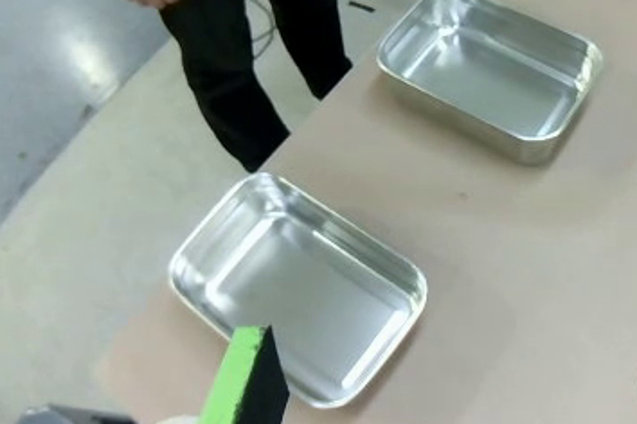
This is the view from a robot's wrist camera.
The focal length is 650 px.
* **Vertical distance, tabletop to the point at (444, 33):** 2 centimeters.
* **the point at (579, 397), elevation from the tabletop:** 0 centimeters.
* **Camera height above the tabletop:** 50 centimeters.
